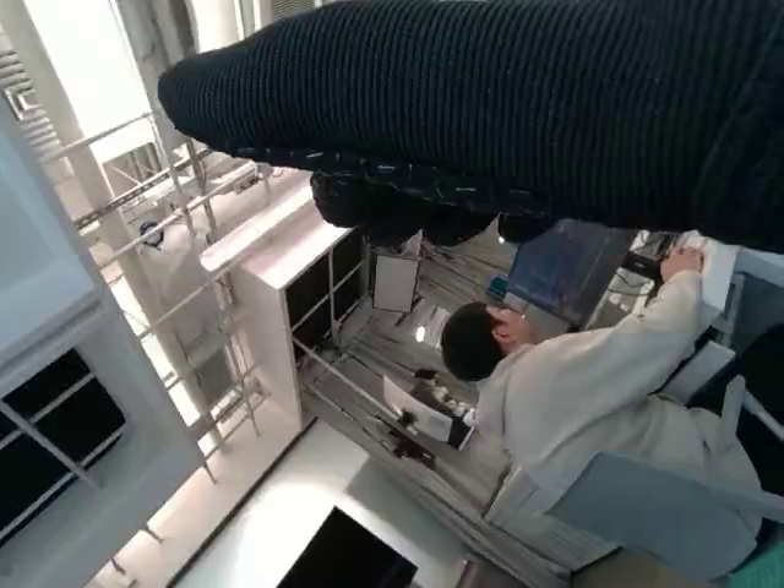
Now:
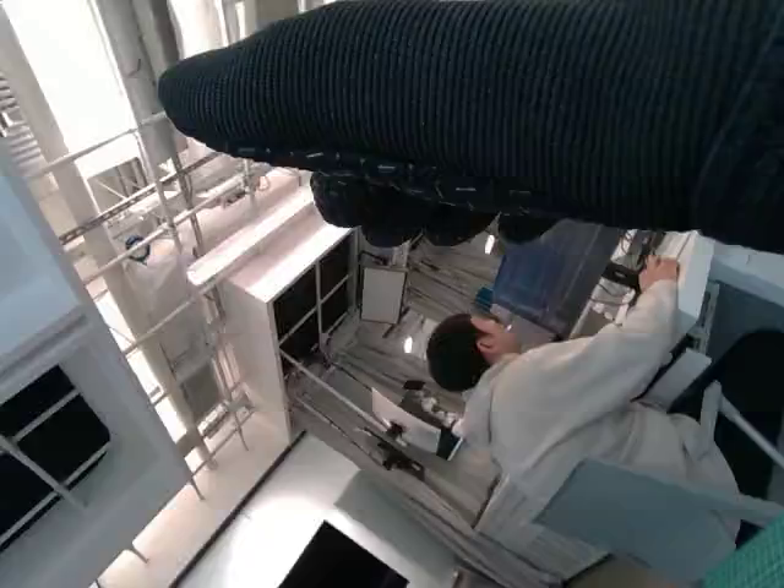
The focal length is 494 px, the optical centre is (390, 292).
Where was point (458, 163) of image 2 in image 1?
on the gripper
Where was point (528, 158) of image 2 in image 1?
on the gripper
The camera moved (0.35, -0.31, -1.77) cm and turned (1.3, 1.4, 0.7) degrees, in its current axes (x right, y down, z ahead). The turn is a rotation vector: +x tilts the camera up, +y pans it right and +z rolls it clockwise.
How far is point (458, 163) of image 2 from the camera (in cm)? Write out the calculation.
Same point in image 1: it moves with the camera, so can't triangulate
Estimated depth: about 6.6 cm
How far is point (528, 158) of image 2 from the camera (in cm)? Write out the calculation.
Same point in image 1: it moves with the camera, so can't triangulate
Estimated depth: about 6.2 cm
